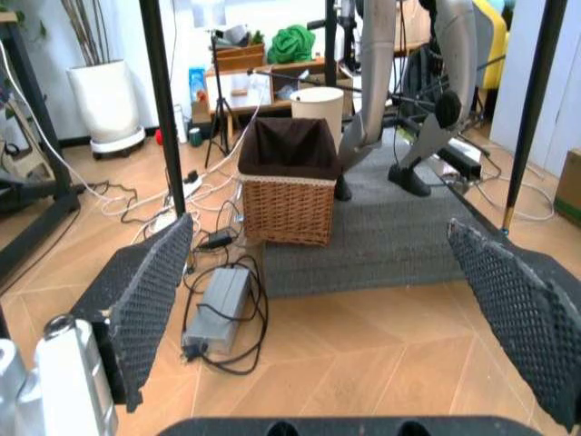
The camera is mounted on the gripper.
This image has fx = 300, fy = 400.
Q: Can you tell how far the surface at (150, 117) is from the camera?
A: 255.0 centimeters
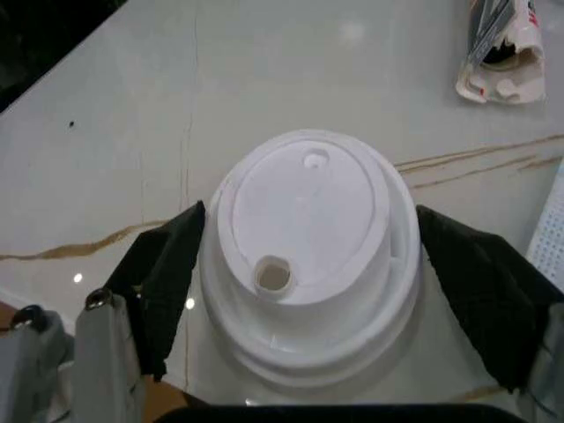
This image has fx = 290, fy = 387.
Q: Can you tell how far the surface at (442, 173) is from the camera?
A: 13.6 centimeters
